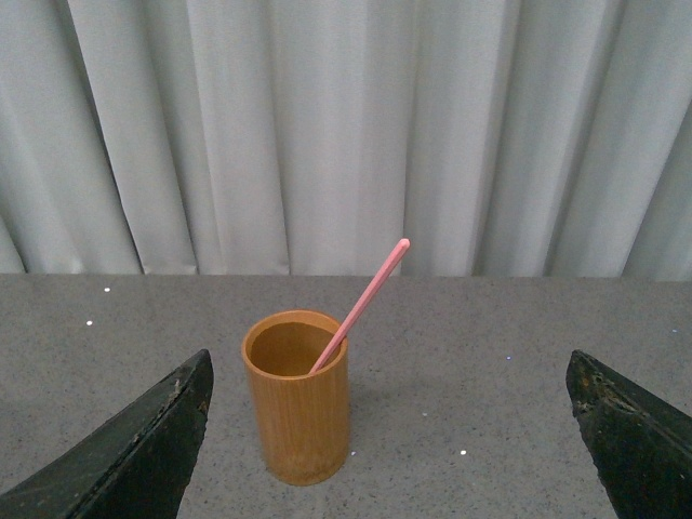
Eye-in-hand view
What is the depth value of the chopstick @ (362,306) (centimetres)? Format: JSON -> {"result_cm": 31.5}
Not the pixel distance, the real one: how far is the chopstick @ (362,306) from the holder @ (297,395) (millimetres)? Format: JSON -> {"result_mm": 79}
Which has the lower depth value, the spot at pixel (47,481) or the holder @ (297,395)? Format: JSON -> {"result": "spot at pixel (47,481)"}
